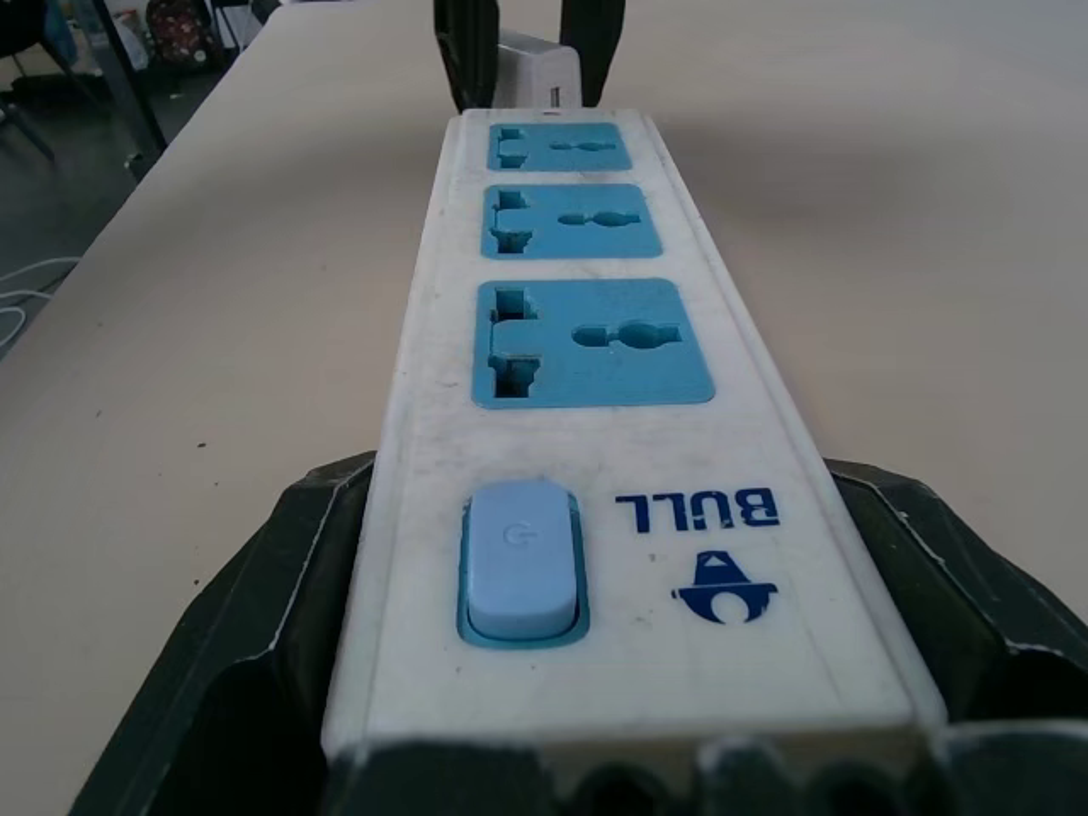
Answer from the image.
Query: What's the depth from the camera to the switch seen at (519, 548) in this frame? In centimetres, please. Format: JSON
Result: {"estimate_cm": 6.6}
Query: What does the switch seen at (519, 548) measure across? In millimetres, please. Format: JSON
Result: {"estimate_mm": 11}
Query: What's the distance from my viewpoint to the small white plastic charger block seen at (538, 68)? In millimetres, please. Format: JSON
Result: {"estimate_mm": 216}
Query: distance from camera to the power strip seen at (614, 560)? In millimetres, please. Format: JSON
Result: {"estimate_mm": 68}
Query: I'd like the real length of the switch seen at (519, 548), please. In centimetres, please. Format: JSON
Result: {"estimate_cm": 1.6}
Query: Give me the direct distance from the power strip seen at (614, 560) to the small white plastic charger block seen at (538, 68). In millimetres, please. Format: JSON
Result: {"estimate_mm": 194}
